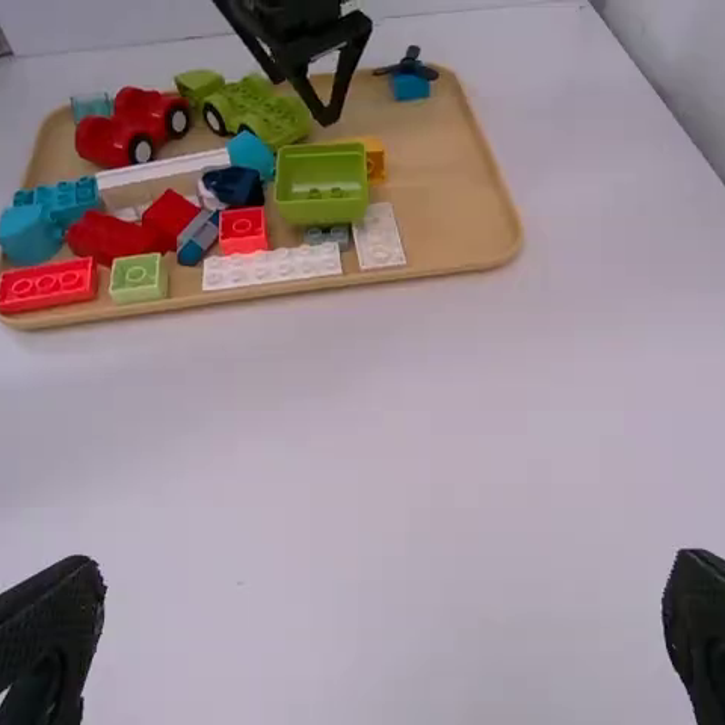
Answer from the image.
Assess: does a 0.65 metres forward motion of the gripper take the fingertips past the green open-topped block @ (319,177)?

yes

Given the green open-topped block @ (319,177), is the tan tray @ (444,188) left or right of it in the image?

right

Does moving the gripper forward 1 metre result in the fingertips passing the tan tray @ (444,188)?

yes

